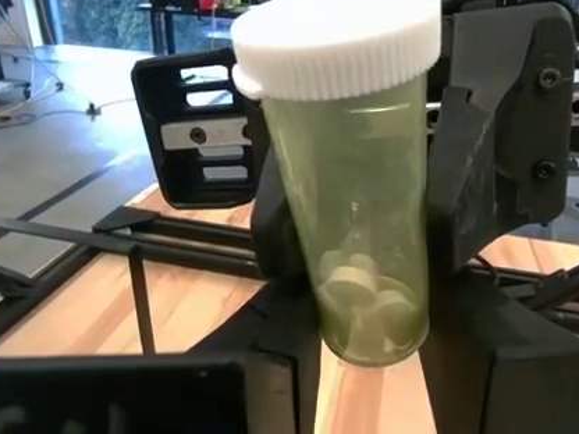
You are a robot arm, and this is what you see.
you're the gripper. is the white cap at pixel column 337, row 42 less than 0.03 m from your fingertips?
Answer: no
